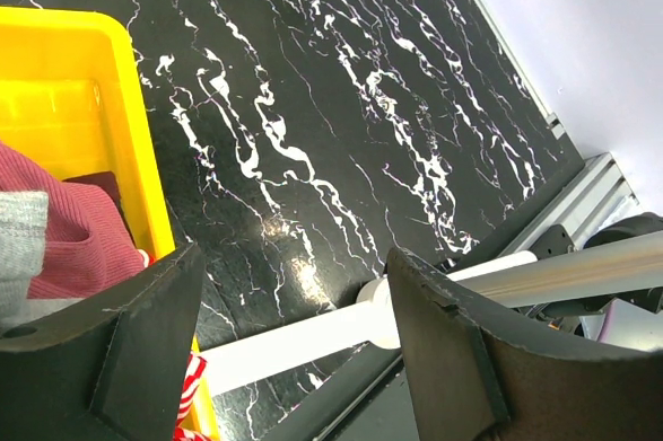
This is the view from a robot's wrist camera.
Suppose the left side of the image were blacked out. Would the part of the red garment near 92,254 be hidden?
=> yes
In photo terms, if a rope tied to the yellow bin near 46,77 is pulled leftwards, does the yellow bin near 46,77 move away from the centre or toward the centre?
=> away from the centre
